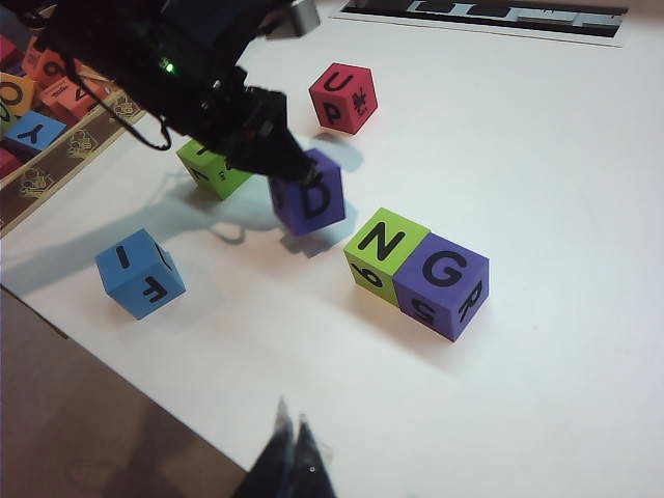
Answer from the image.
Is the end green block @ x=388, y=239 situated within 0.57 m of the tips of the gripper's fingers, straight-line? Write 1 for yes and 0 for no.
1
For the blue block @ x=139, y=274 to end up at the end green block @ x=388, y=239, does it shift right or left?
right
